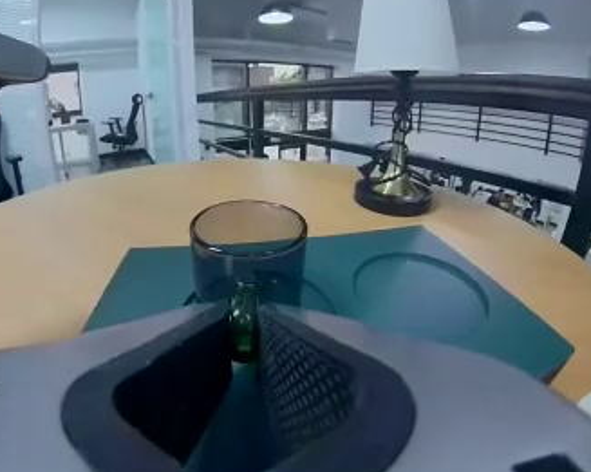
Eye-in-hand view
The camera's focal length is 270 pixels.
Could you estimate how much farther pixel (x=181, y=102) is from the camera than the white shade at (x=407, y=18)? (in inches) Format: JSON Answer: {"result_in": 50.9}
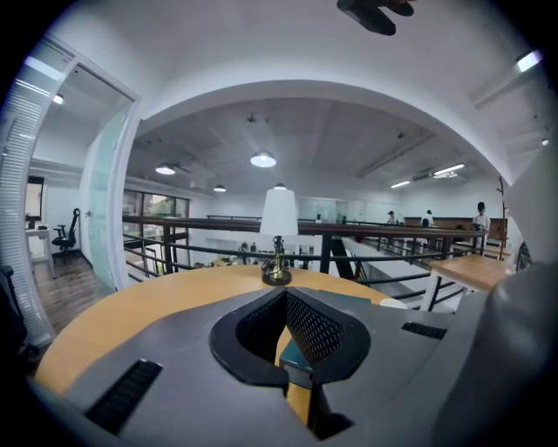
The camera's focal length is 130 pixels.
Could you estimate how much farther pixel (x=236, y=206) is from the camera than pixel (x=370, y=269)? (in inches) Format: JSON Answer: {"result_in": 75.2}
